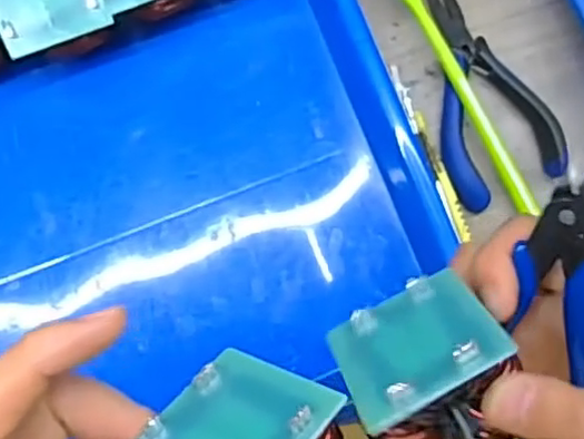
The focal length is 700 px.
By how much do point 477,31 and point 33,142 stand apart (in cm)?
23.4

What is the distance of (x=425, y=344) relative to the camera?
192mm

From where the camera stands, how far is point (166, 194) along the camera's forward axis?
369 millimetres

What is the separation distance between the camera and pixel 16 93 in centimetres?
37.7

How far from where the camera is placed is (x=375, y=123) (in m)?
0.35

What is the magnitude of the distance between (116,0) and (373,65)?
121 millimetres

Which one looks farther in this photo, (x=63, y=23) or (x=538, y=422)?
(x=63, y=23)

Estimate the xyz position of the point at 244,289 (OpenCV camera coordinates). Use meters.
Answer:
(-0.022, 0.035, 0.359)

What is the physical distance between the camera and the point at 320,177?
36.5cm

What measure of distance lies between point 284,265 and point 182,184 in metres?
0.07

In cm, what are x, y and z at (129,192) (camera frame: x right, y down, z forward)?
(-7.9, -1.4, 37.1)

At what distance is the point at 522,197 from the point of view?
0.34 metres

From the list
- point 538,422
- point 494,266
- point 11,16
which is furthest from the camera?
point 11,16

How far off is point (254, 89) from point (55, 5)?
0.10 meters

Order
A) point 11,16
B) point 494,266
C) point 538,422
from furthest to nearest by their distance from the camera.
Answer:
point 11,16 > point 494,266 > point 538,422

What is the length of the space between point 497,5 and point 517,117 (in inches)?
2.58

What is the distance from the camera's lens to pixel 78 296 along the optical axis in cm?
36.9

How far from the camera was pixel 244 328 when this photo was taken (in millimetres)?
356

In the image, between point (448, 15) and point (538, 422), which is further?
point (448, 15)

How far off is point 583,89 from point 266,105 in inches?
6.83

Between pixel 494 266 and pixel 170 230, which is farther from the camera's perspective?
pixel 170 230

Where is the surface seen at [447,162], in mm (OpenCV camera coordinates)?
(81, -30, 355)

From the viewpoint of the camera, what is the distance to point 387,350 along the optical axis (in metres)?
0.20
